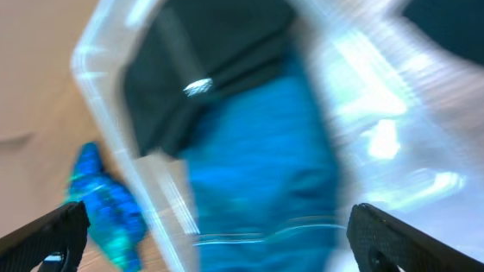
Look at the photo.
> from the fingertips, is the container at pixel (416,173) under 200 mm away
no
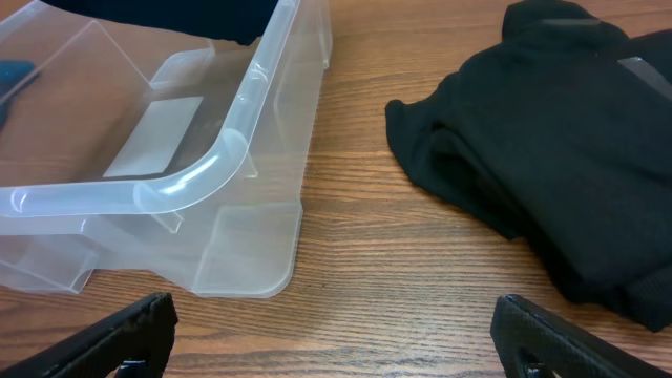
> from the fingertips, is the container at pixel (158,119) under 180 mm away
no
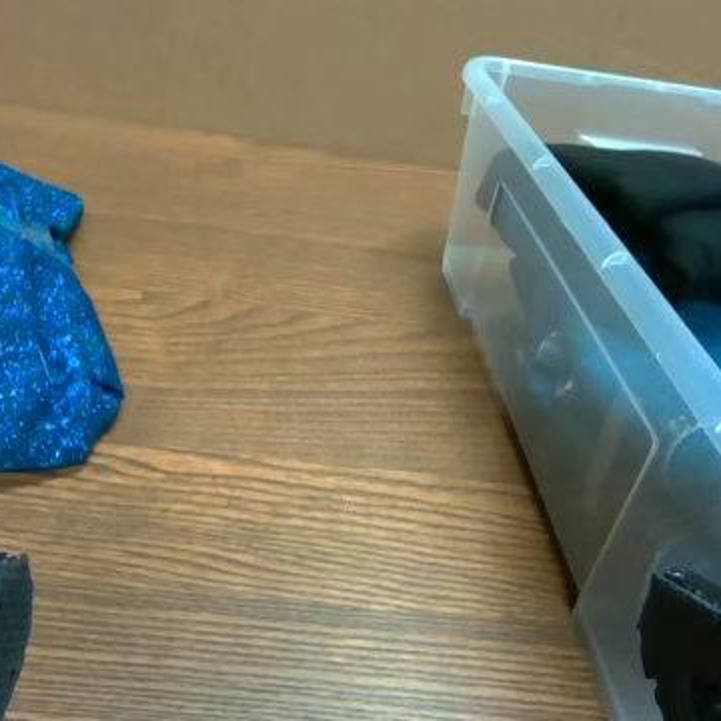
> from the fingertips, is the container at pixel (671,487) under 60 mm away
no
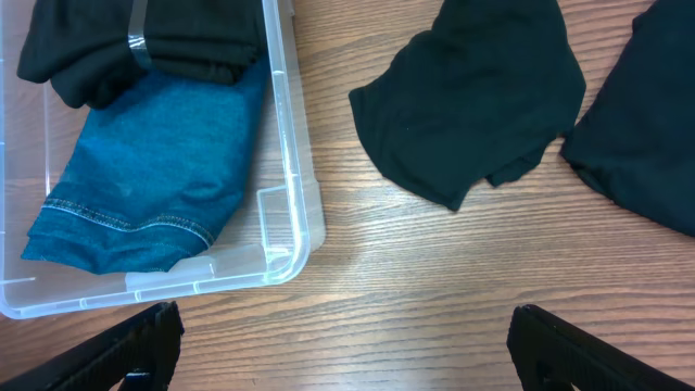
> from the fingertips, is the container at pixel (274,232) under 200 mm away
no
